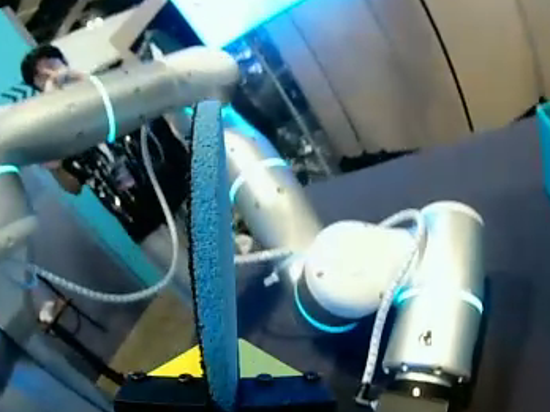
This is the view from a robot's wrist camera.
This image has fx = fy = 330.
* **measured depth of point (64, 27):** 341.9 cm
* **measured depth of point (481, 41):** 132.2 cm
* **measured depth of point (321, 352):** 45.4 cm
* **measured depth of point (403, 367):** 26.6 cm
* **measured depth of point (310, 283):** 32.5 cm
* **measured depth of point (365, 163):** 231.8 cm
